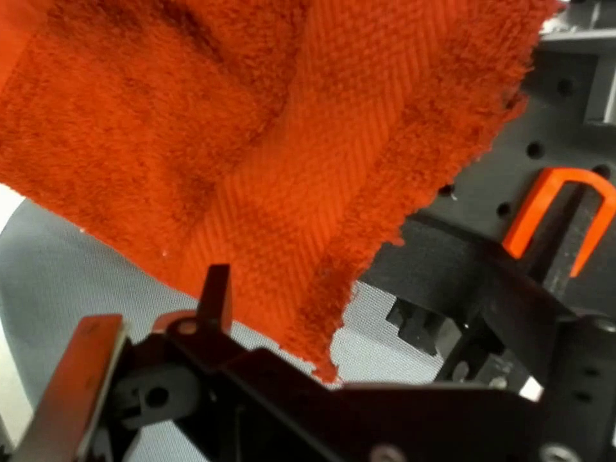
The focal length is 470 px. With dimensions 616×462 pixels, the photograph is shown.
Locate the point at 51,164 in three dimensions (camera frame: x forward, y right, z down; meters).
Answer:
(0.195, -0.110, -0.029)

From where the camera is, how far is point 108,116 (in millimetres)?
191

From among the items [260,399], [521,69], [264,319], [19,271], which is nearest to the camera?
[260,399]

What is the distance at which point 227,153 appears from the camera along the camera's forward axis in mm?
185

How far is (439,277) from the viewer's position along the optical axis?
0.193m

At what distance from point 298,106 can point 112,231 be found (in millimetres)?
95

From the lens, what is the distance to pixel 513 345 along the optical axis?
0.487ft

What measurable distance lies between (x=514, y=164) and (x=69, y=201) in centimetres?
18.0

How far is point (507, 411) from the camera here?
9.1cm

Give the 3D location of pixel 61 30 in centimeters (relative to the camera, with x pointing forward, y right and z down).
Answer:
(18.8, -10.1, -8.3)

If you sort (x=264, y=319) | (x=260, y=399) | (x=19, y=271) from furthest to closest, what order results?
(x=19, y=271)
(x=264, y=319)
(x=260, y=399)

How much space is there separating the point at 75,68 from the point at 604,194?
0.208m

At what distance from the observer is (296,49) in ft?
0.575

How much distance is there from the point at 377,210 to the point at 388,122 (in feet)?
0.104

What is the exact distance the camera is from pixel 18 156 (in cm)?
19.5

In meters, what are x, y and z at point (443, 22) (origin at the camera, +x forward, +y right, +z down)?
(0.160, 0.045, -0.069)

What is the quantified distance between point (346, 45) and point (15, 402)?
579 millimetres

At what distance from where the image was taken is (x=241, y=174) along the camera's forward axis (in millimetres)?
182

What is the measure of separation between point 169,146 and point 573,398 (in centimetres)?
15.7

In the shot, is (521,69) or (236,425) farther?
(521,69)

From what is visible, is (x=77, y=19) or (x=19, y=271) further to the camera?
(x=19, y=271)

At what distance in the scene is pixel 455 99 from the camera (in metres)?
0.168

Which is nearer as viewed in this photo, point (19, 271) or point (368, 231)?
point (368, 231)
